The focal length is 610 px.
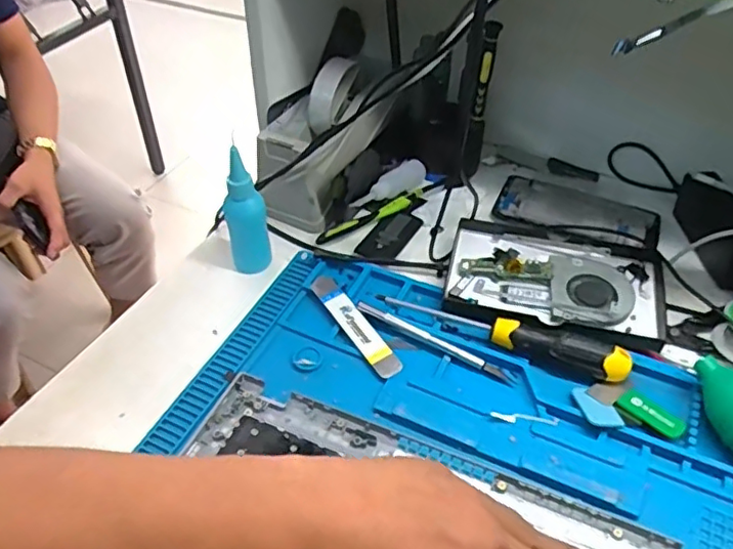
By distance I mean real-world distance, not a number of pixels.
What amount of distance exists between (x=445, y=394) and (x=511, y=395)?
4.9cm

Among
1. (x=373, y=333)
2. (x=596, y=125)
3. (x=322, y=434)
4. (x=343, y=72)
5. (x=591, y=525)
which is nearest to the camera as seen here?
(x=591, y=525)

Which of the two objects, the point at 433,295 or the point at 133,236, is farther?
the point at 133,236

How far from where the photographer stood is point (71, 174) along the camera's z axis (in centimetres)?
97.9

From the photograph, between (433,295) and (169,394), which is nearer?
(169,394)

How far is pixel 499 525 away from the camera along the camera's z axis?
0.32 meters

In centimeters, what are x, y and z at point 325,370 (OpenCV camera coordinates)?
(-3.3, 7.5, 48.2)

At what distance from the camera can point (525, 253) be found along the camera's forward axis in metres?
0.55

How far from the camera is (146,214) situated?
1.00 meters

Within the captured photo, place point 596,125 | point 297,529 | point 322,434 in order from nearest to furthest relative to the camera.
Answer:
point 297,529 → point 322,434 → point 596,125

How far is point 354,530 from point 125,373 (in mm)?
266

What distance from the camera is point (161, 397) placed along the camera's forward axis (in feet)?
1.55

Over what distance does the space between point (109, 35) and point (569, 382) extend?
148.7 cm

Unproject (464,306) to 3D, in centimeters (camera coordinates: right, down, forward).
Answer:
(8.1, 2.7, 50.7)

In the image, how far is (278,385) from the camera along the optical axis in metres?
0.47

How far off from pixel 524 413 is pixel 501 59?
38.8 cm

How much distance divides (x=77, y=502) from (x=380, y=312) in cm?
28.7

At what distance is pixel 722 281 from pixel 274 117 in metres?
0.44

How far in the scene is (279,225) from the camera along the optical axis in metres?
0.58

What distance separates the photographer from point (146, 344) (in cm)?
49.9

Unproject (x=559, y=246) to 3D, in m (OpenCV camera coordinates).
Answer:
(0.173, -0.025, 0.550)

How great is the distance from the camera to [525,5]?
625 millimetres

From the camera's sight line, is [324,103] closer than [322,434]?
No
